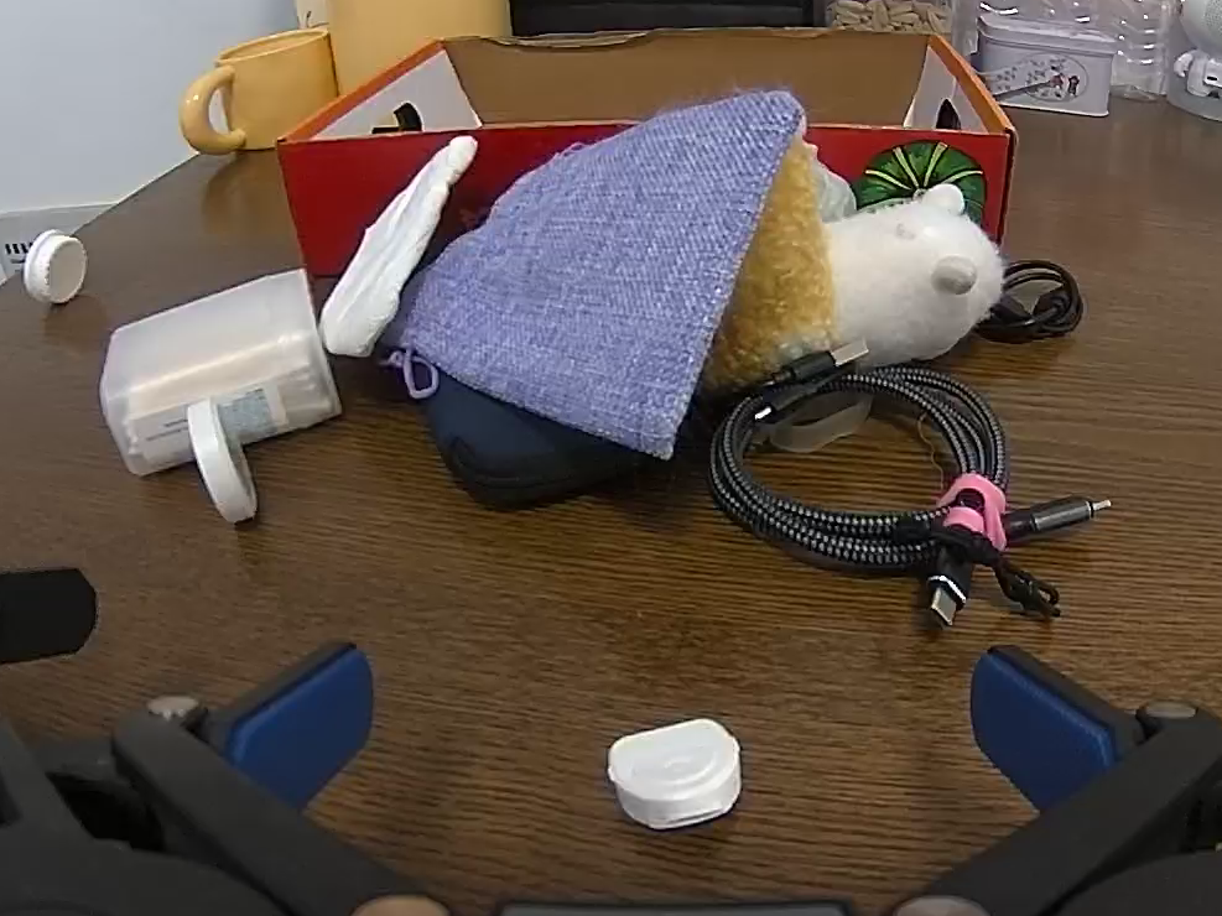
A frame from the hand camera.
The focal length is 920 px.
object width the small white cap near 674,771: 27mm
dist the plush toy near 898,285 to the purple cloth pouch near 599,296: 102mm
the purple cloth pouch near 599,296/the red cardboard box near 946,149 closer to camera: The purple cloth pouch
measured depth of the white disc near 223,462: 252mm
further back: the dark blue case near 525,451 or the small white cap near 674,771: The dark blue case
